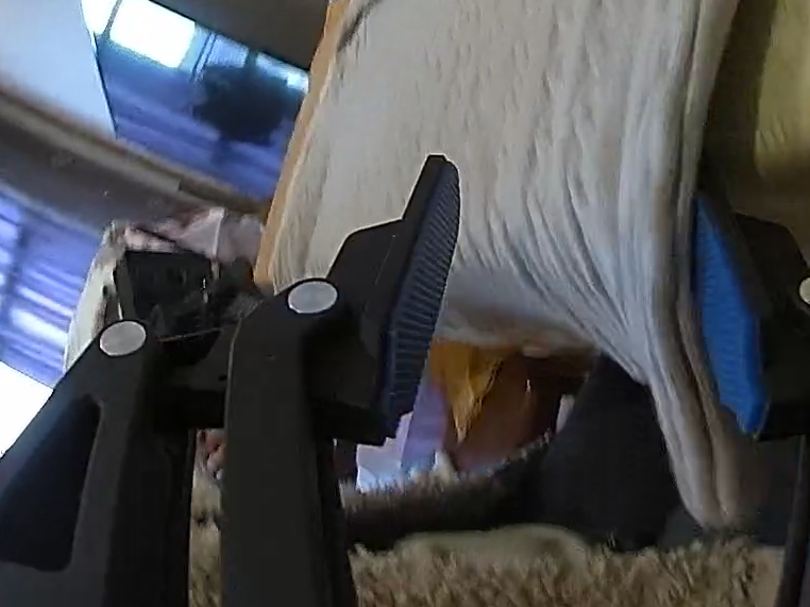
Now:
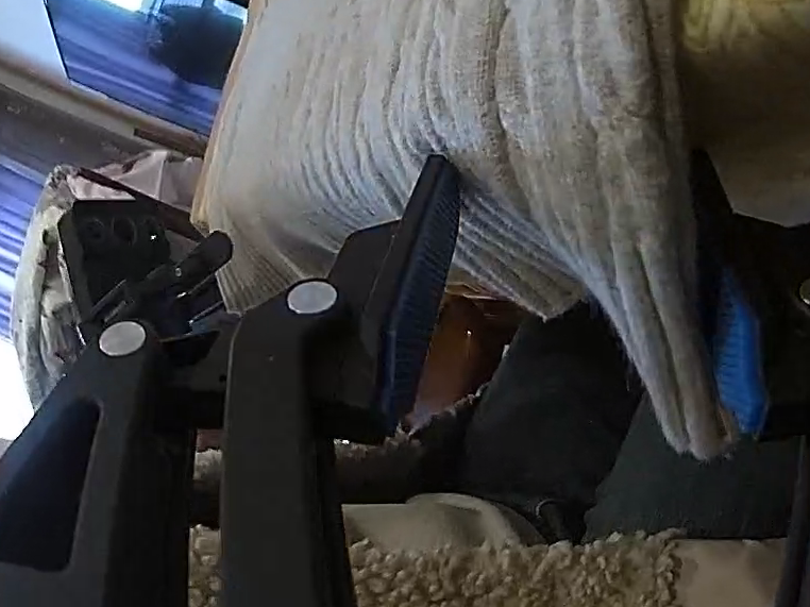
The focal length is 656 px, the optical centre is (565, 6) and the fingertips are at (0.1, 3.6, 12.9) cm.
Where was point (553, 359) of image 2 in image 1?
[623, 410]
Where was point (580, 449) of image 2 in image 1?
[650, 491]
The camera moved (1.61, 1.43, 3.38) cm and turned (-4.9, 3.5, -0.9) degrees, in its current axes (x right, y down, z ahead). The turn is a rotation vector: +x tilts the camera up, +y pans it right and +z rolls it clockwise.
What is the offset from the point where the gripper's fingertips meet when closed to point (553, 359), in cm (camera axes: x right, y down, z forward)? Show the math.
In image 1: (623, 410)
Lens distortion: too large to triangulate
Depth by eye ≈ 33.3 cm
Right of the camera ≈ -0.7 cm
Down from the camera ≈ 20.0 cm
Offset = (right, down, depth) − fingertips = (-0.7, 20.0, 33.3) − (0.1, 3.6, 12.9) = (-0.8, 16.4, 20.4) cm
Between the fingers? no
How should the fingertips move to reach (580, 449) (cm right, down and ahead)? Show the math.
In image 1: (650, 491)
Lens distortion: too large to triangulate
Depth by eye ≈ 28.3 cm
Right of the camera ≈ 0.8 cm
Down from the camera ≈ 22.9 cm
Offset = (right, down, depth) − fingertips = (0.8, 22.9, 28.3) − (0.1, 3.6, 12.9) = (0.7, 19.3, 15.4) cm
Between the fingers? no
